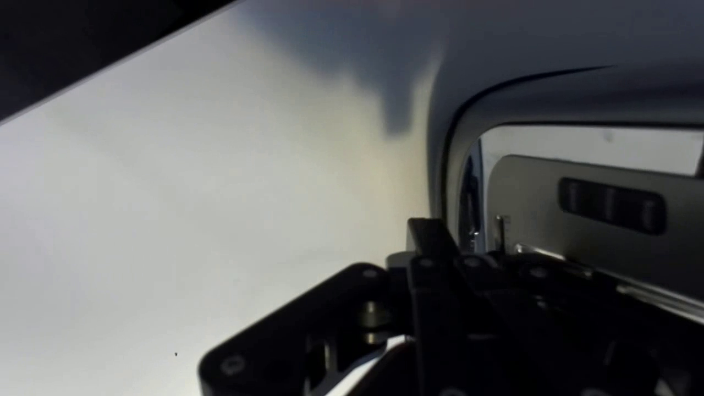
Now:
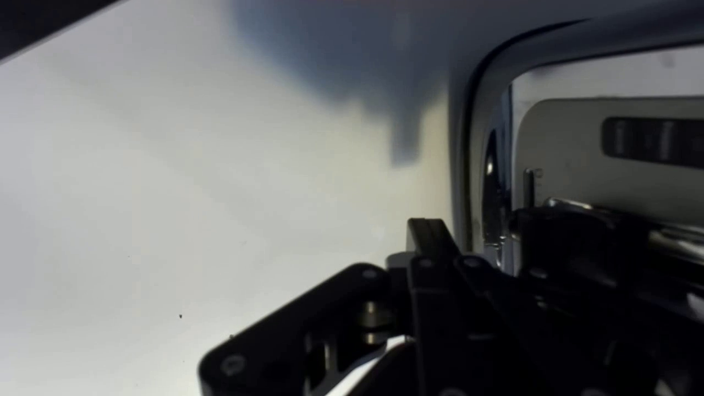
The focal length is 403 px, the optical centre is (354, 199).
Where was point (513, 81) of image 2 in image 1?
[483, 135]
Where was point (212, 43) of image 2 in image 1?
[207, 96]
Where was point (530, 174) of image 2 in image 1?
[500, 220]
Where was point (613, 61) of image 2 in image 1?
[565, 130]
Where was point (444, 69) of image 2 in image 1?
[423, 115]
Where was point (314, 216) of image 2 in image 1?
[303, 254]
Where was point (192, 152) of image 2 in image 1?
[188, 196]
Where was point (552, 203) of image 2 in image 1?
[519, 248]
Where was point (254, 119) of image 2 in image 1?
[246, 165]
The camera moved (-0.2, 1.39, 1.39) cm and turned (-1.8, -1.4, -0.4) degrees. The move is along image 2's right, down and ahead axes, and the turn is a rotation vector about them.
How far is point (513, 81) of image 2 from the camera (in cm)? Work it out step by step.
Same point in image 1: (483, 135)
Lens distortion: small
Without the rotation = (483, 135) rotated by (1.8, 1.4, 0.4) degrees = (495, 122)
Parallax in y = 122 - 81 = 41 px
Pixels from centre = 122 - 199 = -77 px
Depth = (focal length · move down - pixels from centre · move ahead) / parallax = (403 · 1.39 - (-77) · 1.39) / 41 = (560.17 - (-107.03)) / 41 = 667.2 / 41 = 16.3 cm
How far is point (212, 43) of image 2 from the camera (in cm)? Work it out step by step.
Same point in image 1: (207, 96)
Lens distortion: small
Without the rotation = (207, 96) rotated by (1.8, 1.4, 0.4) degrees = (218, 82)
Parallax in y = 82 - 43 = 39 px
Pixels from centre = 82 - 199 = -117 px
Depth = (focal length · move down - pixels from centre · move ahead) / parallax = (403 · 1.39 - (-117) · 1.39) / 39 = (560.17 - (-162.63)) / 39 = 722.8 / 39 = 18.5 cm
